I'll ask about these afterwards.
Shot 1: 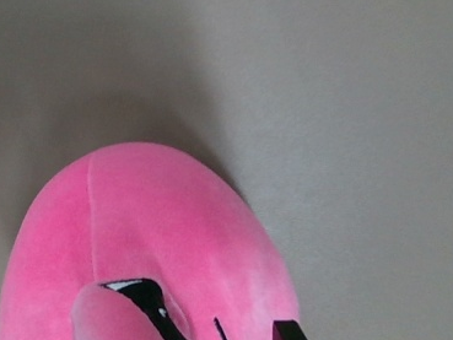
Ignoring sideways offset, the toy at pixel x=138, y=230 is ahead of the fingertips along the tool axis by 4.0 cm.
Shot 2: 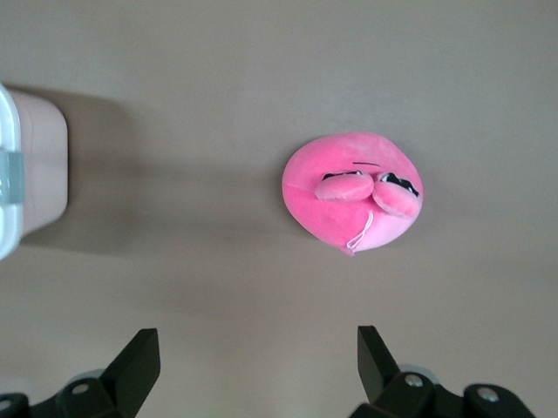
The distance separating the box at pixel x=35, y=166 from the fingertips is 42.5 cm.
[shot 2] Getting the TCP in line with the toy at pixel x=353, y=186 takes 8.7 cm right and 6.2 cm up.
